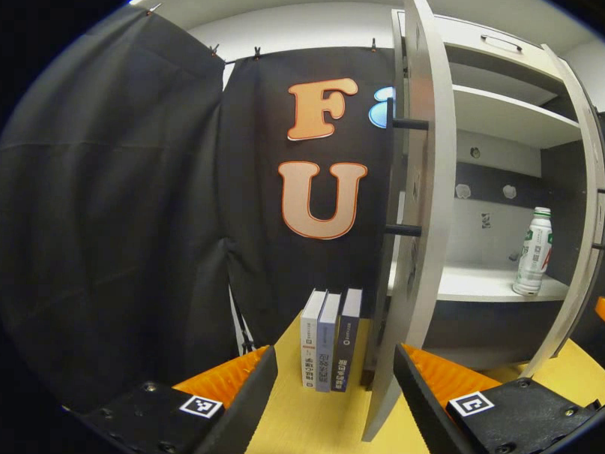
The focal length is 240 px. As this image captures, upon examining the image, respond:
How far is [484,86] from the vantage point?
0.427 meters

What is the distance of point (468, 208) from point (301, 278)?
2.169 ft

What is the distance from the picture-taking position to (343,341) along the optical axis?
17.24 inches

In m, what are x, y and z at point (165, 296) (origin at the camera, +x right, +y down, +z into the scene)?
(-0.464, 0.251, 0.672)

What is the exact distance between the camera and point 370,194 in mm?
795

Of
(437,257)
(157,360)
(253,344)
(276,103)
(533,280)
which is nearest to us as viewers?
(437,257)

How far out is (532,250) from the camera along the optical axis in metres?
0.291

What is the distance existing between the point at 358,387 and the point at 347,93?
1.094 m

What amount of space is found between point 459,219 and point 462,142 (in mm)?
262

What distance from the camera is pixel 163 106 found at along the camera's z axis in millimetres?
604

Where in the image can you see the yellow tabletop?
(308, 440)

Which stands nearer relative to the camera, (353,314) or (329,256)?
(353,314)

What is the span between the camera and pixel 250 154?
0.892 meters

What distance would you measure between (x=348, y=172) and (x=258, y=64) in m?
0.753

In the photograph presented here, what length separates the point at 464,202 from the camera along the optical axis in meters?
0.564

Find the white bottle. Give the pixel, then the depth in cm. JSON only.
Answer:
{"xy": [533, 251], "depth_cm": 28.9}

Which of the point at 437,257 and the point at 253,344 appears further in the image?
the point at 253,344

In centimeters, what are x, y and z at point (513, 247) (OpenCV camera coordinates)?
(63.6, 6.6, 52.0)

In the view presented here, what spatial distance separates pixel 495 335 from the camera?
412mm
